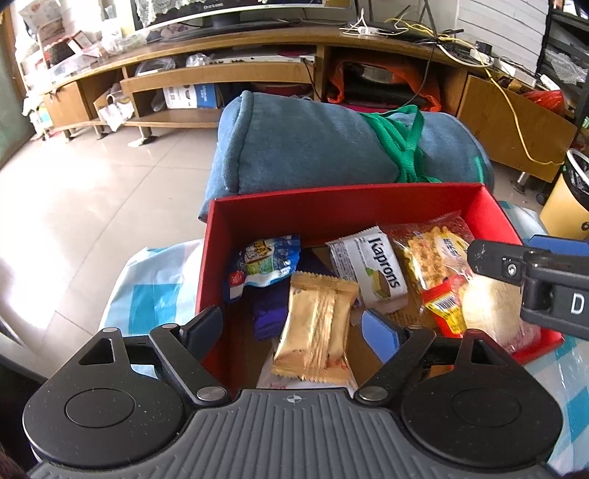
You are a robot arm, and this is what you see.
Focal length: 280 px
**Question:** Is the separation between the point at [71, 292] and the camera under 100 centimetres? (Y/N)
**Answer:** Y

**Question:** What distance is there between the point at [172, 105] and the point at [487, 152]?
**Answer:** approximately 108.8 centimetres

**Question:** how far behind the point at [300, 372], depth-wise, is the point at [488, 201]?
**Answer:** approximately 6.6 centimetres

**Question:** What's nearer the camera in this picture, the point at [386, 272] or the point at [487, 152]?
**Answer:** the point at [386, 272]

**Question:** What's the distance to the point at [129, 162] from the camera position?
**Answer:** approximately 89.2 centimetres

